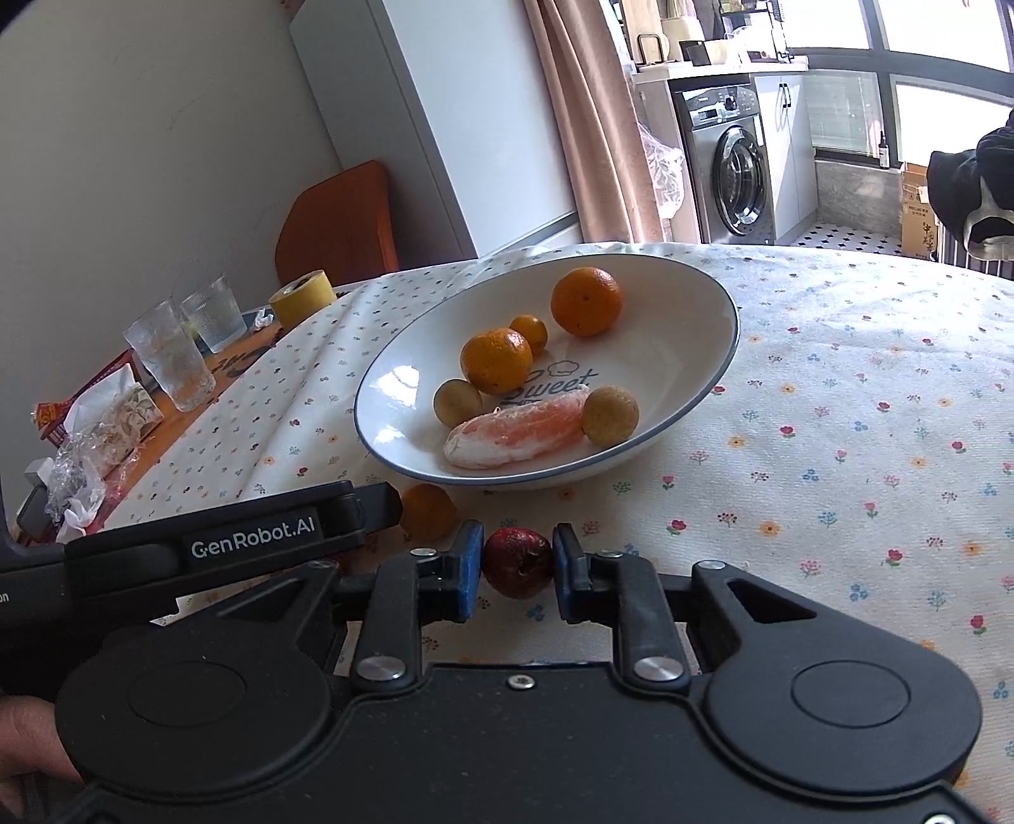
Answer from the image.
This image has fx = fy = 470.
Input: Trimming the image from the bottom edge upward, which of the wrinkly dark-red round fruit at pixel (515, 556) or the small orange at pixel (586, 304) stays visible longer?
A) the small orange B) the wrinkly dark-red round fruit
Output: A
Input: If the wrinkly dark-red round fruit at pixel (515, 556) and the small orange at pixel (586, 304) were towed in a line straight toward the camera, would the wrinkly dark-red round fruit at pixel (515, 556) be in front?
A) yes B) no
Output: A
